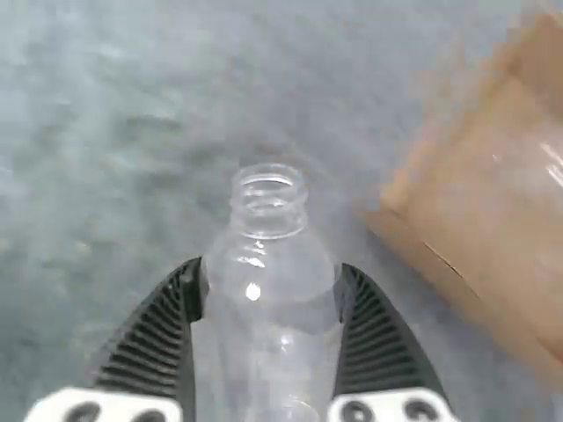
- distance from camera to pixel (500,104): 29 cm
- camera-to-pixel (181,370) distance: 9 cm
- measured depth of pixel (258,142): 26 cm
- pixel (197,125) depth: 25 cm
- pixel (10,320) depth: 22 cm
